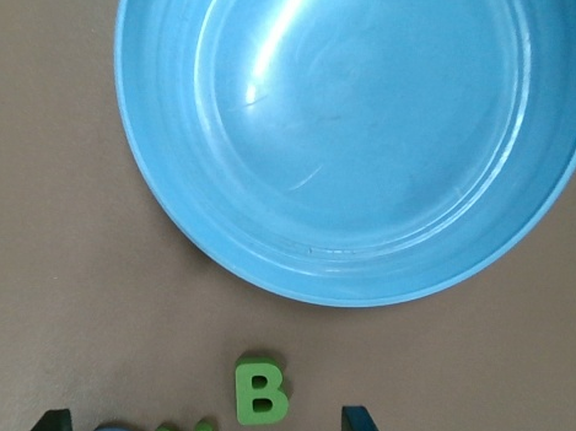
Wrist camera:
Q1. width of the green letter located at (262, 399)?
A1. 22 mm

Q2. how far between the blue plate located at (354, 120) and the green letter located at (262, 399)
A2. 140 mm

